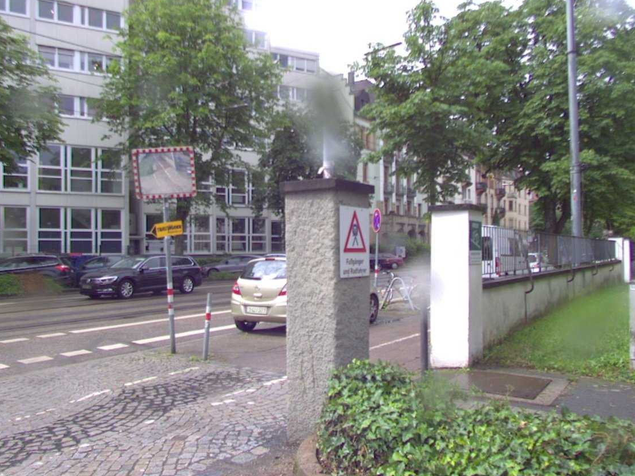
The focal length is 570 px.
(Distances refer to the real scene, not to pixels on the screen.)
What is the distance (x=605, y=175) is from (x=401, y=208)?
42.4m

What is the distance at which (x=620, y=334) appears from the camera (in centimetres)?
819

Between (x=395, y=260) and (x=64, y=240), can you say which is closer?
(x=64, y=240)

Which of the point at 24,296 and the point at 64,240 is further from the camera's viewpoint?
the point at 64,240

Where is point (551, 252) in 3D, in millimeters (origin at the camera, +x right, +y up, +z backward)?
(4645, -286, -11674)

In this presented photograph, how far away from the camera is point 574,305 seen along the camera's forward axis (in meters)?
12.7

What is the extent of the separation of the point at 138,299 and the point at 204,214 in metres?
23.7

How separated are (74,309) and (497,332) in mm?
11742

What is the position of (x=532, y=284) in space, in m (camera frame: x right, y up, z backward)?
(3.45, -0.74, -9.45)

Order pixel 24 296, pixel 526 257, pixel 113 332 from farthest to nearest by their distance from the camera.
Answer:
1. pixel 24 296
2. pixel 113 332
3. pixel 526 257

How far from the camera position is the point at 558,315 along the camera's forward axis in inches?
439

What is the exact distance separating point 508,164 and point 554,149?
7926 millimetres

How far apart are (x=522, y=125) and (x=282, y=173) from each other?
15.9 metres

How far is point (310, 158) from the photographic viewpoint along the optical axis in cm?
3780

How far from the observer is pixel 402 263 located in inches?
1969

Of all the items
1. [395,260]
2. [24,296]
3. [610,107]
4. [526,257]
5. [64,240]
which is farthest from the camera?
[395,260]

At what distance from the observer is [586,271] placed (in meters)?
14.3

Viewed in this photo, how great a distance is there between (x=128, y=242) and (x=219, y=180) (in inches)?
889

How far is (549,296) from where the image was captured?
10589 mm

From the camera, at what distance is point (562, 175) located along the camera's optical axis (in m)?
25.4

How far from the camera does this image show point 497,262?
20.2m

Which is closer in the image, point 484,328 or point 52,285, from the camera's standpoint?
point 484,328

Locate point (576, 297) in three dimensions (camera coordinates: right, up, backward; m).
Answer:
(5.72, -1.30, -13.04)
